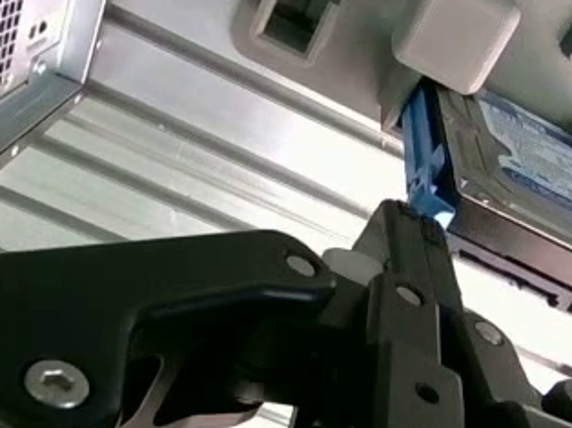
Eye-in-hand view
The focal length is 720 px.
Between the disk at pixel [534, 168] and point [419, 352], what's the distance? ~19.0 centimetres.
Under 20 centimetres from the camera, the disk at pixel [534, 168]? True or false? False.
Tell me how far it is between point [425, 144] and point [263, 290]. ~17.3 centimetres.
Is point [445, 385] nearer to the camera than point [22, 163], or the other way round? Point [445, 385].
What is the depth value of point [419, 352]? ~9.9 centimetres.
